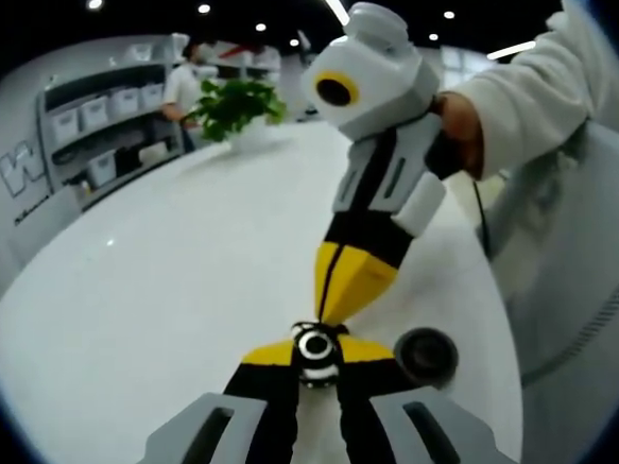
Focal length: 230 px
Q1. distance camera the point at [297, 105]
Measure in mm.
A1. 4640mm.

Q2. What is the depth value of the point at [418, 207] in mm?
A2. 102mm.

Q3. Is the point at [401, 174] more distant from the camera than 73mm? Reply YES or NO.
A3. YES.

Q4. When you look at this photo, can you tell me which of the two, the point at [290, 361] or the point at [171, 313], is positioned farther away from the camera that took it?
A4. The point at [171, 313].

Q5. Find the depth of the point at [139, 291]. Measure in mm.
A5. 195mm.

Q6. Estimate depth: the point at [142, 127]. Measure in mm.
A6. 1929mm.

Q7. what's the real distance the point at [418, 207] to the point at [142, 127]
Measure in mm.
A7. 2998mm.

